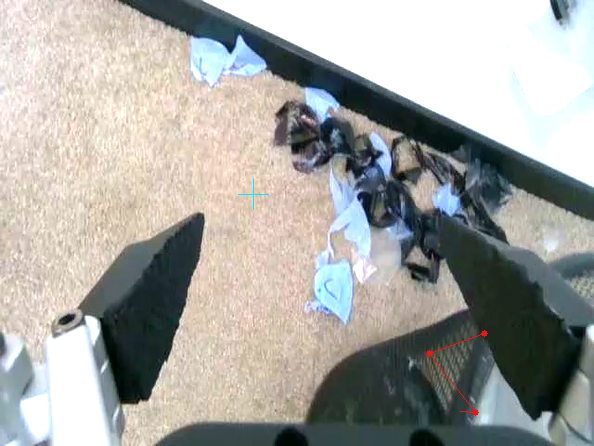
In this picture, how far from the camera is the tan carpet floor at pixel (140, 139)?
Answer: Approximately 37.6 centimetres
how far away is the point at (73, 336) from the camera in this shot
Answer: Approximately 6.8 centimetres
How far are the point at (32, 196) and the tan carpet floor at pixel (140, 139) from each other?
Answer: Approximately 12.2 centimetres
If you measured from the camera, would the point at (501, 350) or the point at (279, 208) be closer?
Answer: The point at (501, 350)
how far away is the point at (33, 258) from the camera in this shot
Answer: Approximately 31.7 centimetres
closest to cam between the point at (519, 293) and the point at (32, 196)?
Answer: The point at (519, 293)
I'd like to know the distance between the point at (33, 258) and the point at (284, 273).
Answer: Approximately 27.3 centimetres
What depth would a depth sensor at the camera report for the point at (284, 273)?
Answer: Approximately 37.9 centimetres
